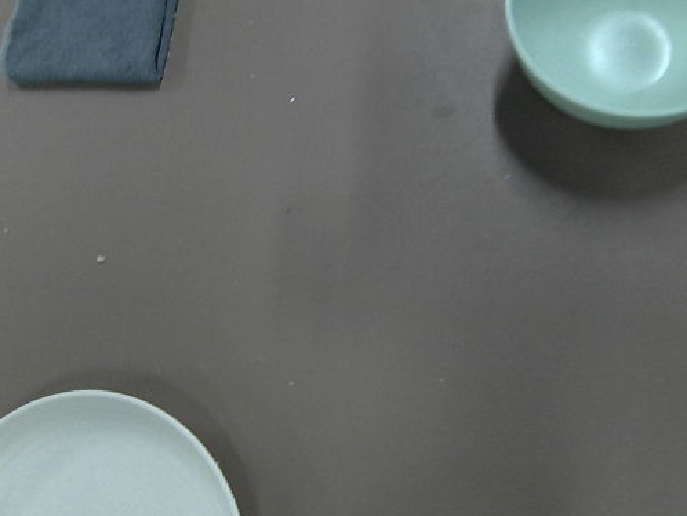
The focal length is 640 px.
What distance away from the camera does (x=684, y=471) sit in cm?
31.5

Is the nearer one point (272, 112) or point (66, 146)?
point (272, 112)

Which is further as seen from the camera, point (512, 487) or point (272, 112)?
point (272, 112)

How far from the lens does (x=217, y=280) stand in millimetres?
394

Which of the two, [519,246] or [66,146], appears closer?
[519,246]

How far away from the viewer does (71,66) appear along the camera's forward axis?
17.47 inches

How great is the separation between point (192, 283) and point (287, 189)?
0.08 metres

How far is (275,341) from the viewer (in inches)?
14.83

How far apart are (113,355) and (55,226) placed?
9.9 cm

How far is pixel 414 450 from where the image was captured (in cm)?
34.5

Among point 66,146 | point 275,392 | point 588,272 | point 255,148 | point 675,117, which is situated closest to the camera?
point 675,117

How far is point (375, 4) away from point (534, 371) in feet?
0.82

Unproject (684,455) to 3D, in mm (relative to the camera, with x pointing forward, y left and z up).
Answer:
(316, -172, -100)

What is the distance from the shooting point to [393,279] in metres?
0.37

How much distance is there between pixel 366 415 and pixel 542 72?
0.698 ft

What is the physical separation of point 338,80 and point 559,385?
0.746 feet

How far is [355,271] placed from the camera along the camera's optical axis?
1.234 feet

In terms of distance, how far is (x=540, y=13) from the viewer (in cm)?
35.6

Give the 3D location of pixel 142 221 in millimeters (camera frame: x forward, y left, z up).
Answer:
(415, 130, 24)

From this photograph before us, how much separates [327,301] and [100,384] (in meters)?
0.15

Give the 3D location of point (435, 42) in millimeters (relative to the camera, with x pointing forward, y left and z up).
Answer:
(399, -57, 135)

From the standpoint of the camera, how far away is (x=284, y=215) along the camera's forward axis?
0.39 meters

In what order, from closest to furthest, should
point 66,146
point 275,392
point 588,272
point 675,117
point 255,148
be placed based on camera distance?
point 675,117, point 588,272, point 275,392, point 255,148, point 66,146
